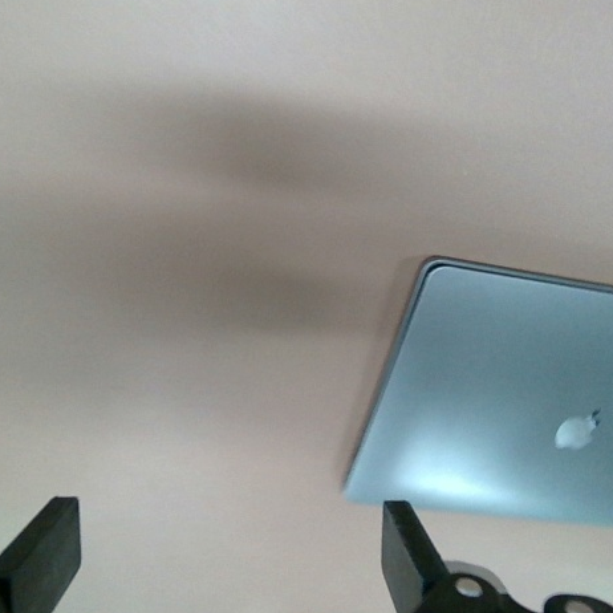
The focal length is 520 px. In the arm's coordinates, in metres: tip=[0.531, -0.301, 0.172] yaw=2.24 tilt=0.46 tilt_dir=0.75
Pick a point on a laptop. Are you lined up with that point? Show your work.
Laptop: at (531, 398)
Going straight down, the gripper lands at: (235, 268)
Offset right in the picture ≈ 0.208 m
Offset up in the picture ≈ -0.108 m
Picture right, in the arm's axes = (cos(yaw), sin(yaw)) = (cos(2.24), sin(2.24)) = (-0.620, 0.784)
Picture up, in the arm's axes = (-sin(yaw), cos(yaw)) = (-0.784, -0.620)
Move = offset right × picture right + offset up × picture up = 0.208 × (-0.620, 0.784) + (-0.108) × (-0.784, -0.620) = (-0.044, 0.230) m
Target = tip + move = (0.531, -0.301) + (-0.044, 0.230) = (0.487, -0.071) m
Distance to move = √((-0.044)² + 0.230²) = 0.234 m
Lined up (within 0.02 m)? 0.234 ≥ 0.02, so no
